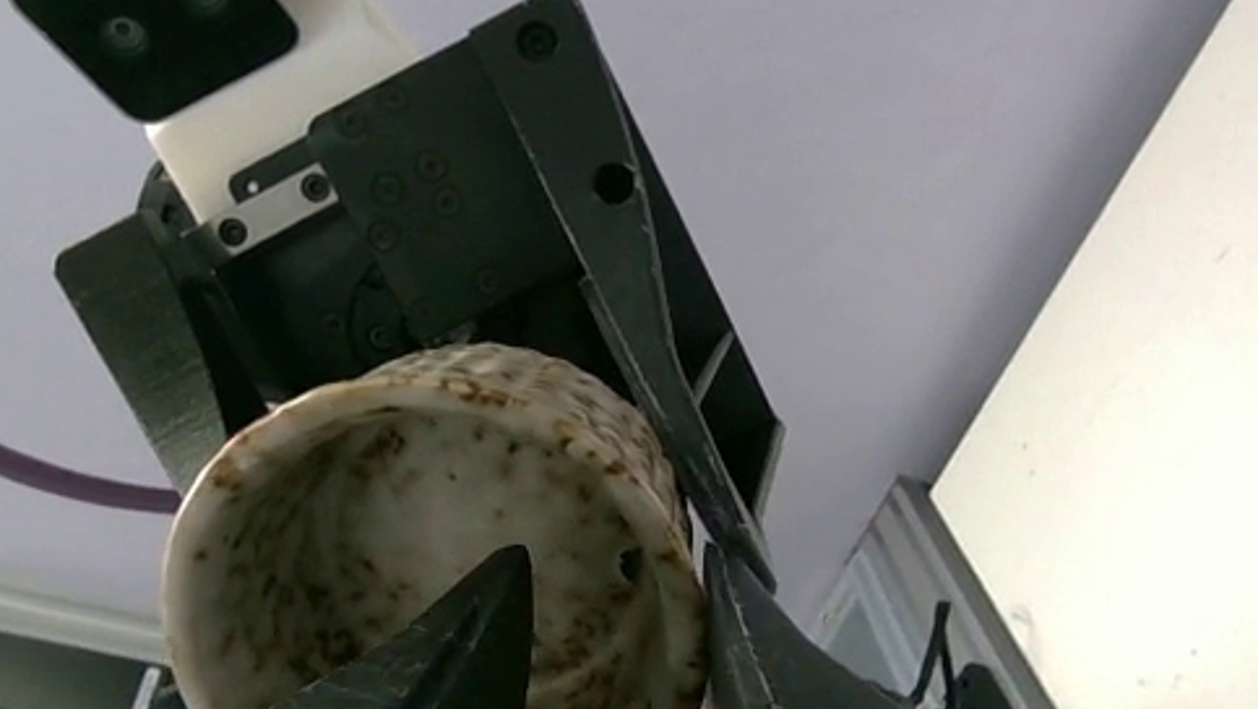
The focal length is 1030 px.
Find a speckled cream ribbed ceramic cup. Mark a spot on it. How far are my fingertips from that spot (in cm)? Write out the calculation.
Where the fingertips would meet: at (614, 570), depth ≈ 14.9 cm
Speckled cream ribbed ceramic cup: at (378, 486), depth ≈ 16.3 cm
Ahead = object depth − fingertip depth = 16.3 − 14.9 = 1.4 cm
Right of the fingertips ≈ -3.8 cm
Down from the fingertips ≈ -1.2 cm
Total distance = √(ahead² + right² + down²) = √(1.4² + (-3.8)² + (-1.2)²) = 4.2 cm
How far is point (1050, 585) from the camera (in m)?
0.63
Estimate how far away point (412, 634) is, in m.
0.11
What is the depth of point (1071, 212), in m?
0.71
